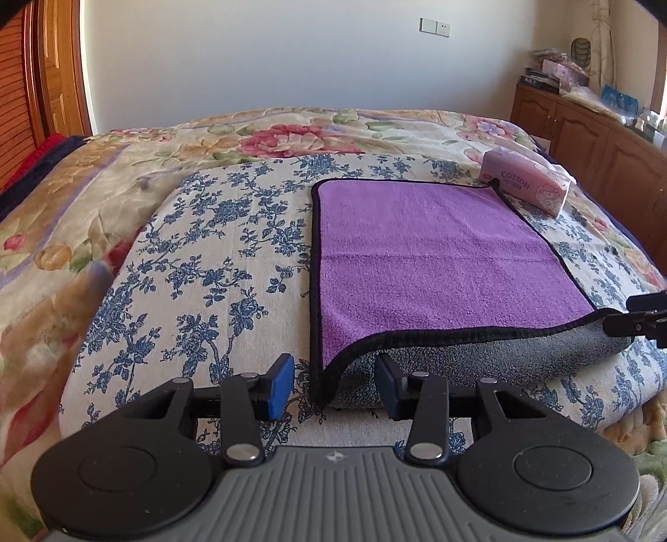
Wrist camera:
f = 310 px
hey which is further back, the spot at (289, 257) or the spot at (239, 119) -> The spot at (239, 119).
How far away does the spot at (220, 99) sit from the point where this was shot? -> 128.5 centimeters.
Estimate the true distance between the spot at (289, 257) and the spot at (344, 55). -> 146.2 centimeters.
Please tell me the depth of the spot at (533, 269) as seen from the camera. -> 27.8 centimeters.
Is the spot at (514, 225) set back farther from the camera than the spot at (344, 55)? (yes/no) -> No.
